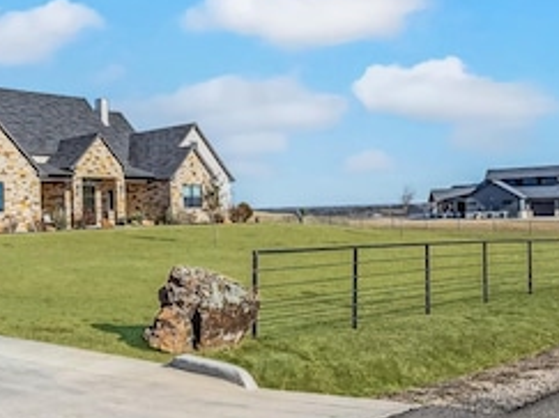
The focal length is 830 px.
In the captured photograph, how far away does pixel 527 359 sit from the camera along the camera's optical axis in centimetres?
1266

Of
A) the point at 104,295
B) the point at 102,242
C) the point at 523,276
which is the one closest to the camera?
the point at 104,295

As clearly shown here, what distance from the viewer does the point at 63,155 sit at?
44635 mm

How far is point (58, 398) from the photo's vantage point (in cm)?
863

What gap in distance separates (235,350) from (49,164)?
35.0 meters

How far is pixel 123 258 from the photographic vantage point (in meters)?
28.0

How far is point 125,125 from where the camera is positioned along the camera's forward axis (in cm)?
5492

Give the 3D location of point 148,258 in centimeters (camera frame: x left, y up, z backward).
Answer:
(454, -173, -2836)

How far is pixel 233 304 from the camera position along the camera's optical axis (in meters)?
11.9

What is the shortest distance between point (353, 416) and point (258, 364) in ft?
7.58

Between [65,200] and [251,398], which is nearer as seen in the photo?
[251,398]

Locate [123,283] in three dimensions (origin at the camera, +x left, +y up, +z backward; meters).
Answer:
(4.03, -1.95, -21.07)

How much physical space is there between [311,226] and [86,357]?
42086 millimetres

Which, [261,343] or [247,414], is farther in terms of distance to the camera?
[261,343]

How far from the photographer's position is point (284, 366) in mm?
10601

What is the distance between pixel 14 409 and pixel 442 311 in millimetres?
9619

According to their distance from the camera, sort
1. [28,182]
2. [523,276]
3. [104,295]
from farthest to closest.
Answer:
[28,182] > [523,276] > [104,295]

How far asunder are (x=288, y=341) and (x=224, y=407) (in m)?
3.54

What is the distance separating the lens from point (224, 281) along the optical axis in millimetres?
12155

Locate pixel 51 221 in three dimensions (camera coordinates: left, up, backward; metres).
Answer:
(11.88, -0.73, -42.06)

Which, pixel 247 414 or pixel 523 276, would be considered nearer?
pixel 247 414

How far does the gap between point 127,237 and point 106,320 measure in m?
21.9

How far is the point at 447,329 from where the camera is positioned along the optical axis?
44.7 ft
